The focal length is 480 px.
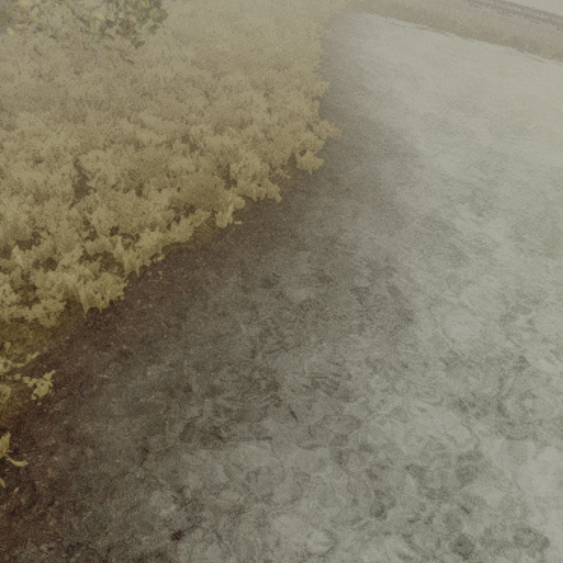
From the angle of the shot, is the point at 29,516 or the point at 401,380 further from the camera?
the point at 401,380

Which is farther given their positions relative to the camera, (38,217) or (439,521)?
(38,217)

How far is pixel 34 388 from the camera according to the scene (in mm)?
6127

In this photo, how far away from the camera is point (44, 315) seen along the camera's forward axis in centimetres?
635

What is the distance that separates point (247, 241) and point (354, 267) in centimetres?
184

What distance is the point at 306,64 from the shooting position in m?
12.9

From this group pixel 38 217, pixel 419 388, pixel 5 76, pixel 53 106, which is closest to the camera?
pixel 419 388

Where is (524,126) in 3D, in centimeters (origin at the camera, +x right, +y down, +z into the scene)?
(747, -476, 1349)

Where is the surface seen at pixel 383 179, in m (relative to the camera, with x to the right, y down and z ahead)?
(2.23, -2.22, 10.06)

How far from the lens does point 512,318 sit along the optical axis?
7.78 m

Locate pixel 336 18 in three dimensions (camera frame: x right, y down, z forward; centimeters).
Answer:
(209, -996, 1724)

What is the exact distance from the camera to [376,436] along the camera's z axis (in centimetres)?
616

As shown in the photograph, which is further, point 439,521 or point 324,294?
point 324,294

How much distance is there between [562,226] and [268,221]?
662 centimetres

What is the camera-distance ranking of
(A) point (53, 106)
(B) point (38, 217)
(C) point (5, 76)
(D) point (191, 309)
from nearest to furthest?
(D) point (191, 309) < (B) point (38, 217) < (A) point (53, 106) < (C) point (5, 76)

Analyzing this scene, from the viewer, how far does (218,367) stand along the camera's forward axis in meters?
6.57

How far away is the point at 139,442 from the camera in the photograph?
5838 mm

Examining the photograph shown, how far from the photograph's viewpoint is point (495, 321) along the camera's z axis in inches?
303

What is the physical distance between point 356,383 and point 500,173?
24.5 ft

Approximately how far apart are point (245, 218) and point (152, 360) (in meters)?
3.06

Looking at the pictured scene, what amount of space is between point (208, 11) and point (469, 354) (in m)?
13.1

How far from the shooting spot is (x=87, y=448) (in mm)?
5743

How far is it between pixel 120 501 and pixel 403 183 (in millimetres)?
7567
